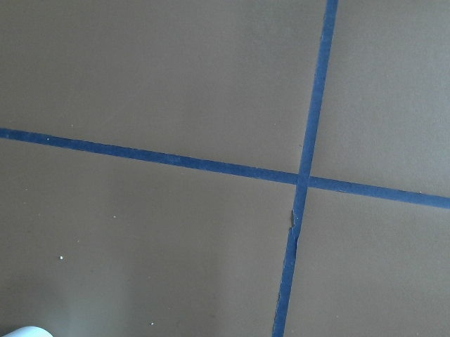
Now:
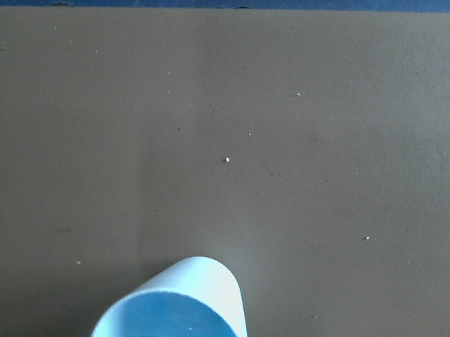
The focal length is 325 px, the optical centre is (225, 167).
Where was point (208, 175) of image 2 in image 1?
[47, 268]
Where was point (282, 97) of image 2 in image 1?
[103, 217]
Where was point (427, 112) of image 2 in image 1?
[200, 239]
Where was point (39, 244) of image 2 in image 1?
out of view
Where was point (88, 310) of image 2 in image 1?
out of view
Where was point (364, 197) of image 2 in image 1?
[154, 294]
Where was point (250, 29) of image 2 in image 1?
[85, 166]
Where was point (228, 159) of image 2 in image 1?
[61, 257]
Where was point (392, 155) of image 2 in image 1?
[175, 266]
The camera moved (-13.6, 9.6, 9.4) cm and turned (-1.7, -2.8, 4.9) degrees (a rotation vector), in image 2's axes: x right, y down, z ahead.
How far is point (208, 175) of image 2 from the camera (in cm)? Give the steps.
Match in image 1: (47, 268)
Lens distortion: small
Corrected for the turn = (47, 268) rotated by (1.7, 2.8, -4.9) degrees = (77, 269)
Shift in x = 77 - 208 = -131 px
Pixels from centre = 77 - 225 = -148 px
Depth = (focal length * move right - pixels from centre * move ahead) / shift = (325 * (-13.6) - (-148) * 9.4) / (-131) = (-4420 - (-1391.2)) / (-131) = -3028.8 / (-131) = 23.1 cm
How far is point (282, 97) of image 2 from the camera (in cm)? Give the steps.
Match in image 1: (103, 217)
Lens distortion: small
Corrected for the turn = (103, 217) rotated by (1.7, 2.8, -4.9) degrees = (125, 216)
Shift in x = 125 - 282 = -157 px
Pixels from centre = 125 - 225 = -100 px
Depth = (focal length * move right - pixels from centre * move ahead) / shift = (325 * (-13.6) - (-100) * 9.4) / (-157) = (-4420 - (-940)) / (-157) = -3480 / (-157) = 22.2 cm
